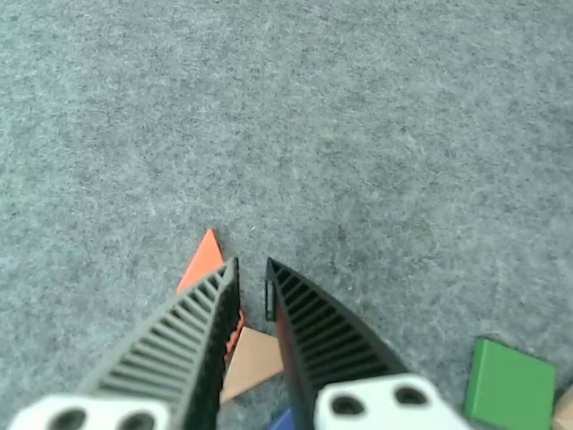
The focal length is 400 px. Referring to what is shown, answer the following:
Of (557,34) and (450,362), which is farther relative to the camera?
(557,34)

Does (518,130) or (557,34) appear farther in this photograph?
(557,34)

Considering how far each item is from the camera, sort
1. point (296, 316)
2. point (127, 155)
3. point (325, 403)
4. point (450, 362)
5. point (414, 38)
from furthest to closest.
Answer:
point (414, 38) > point (127, 155) > point (450, 362) > point (296, 316) > point (325, 403)

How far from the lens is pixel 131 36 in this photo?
24.9 centimetres

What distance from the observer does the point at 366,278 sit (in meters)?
0.203

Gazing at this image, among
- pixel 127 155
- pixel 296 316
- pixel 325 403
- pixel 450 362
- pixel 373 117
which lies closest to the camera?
pixel 325 403

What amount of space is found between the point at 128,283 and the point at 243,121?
0.108m

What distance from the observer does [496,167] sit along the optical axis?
0.778 feet

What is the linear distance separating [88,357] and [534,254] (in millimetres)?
227

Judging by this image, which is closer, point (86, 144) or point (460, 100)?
point (86, 144)

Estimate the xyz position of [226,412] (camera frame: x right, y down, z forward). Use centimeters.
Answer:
(-2.5, 8.4, 17.4)

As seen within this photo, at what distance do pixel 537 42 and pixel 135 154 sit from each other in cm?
27.8

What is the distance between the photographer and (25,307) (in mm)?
184

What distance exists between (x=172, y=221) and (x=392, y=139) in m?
0.134

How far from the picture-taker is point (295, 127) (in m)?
0.236

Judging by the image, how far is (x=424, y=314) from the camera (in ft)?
0.652

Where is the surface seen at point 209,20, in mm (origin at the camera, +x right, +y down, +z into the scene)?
(-49, -125, 260)

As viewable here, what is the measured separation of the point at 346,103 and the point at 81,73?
0.514 ft

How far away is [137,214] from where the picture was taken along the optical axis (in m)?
0.206

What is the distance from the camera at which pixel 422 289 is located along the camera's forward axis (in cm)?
20.4

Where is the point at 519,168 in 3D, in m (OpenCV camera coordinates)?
(0.137, -0.027, 0.238)

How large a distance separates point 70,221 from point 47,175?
0.030 metres

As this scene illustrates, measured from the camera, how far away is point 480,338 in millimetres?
197
